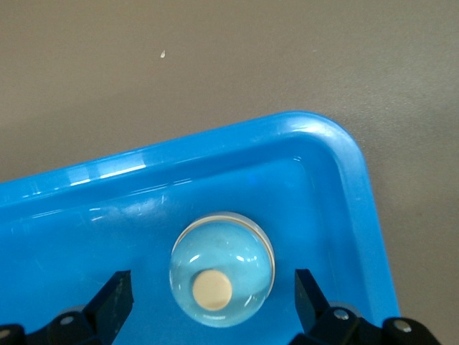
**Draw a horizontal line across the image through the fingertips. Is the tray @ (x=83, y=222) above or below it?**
The tray @ (x=83, y=222) appears above the fingertips in the image.

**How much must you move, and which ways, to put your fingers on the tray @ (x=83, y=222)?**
Relative to the gripper's fingertips, the tray is positioned 9.1cm to the left, 2.3cm up and 3.0cm forward.

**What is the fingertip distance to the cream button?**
The Euclidean distance from the gripper fingertips to the cream button is 2.6cm.

